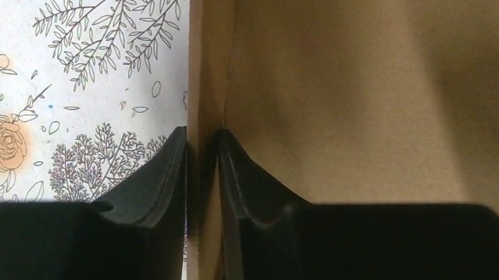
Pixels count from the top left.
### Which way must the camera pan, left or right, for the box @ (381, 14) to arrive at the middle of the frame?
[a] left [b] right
b

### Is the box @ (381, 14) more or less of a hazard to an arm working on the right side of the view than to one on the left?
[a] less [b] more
b

